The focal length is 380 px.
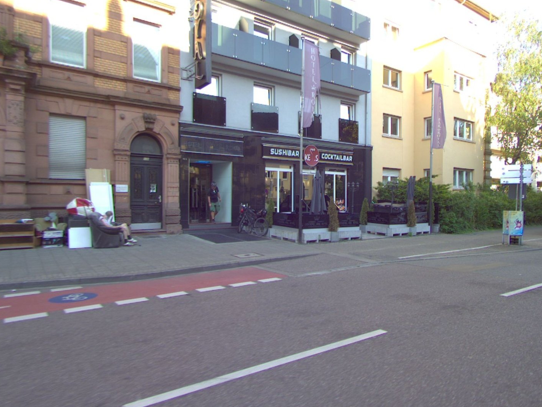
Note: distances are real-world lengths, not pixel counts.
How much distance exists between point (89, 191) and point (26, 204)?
203 cm

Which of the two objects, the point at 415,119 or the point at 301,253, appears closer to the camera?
the point at 301,253

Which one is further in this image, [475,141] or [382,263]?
[475,141]

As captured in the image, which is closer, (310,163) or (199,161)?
(199,161)

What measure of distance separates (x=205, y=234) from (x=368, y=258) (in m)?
6.55

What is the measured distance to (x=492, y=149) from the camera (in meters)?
28.9

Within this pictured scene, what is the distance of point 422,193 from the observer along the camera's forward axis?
18.9 metres

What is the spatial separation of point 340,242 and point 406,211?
5.10m

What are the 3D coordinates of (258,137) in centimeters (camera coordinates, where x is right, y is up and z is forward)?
(-56, 285, 1702)

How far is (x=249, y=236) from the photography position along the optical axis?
1431cm

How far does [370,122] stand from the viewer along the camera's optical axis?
21.2 m

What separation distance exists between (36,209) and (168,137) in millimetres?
4994

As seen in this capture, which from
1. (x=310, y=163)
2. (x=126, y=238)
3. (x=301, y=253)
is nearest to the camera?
(x=301, y=253)

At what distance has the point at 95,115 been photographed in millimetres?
13385

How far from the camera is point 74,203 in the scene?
12013 mm

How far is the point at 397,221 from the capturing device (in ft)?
52.9

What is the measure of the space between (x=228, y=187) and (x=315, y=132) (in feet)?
17.9

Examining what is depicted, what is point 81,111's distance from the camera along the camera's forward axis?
43.1ft

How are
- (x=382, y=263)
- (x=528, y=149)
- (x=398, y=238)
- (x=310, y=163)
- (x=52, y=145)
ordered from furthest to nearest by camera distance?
1. (x=528, y=149)
2. (x=310, y=163)
3. (x=398, y=238)
4. (x=52, y=145)
5. (x=382, y=263)

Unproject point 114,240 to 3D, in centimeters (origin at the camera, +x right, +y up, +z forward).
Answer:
(-467, -105, 1149)

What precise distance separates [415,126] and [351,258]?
16.1 metres

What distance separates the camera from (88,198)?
1237 centimetres

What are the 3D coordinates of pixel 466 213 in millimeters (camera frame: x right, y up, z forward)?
(9837, -500, 18736)
